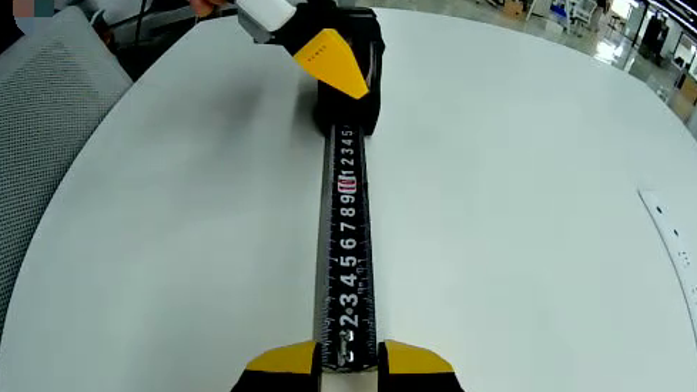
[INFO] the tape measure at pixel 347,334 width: 0.023 metres
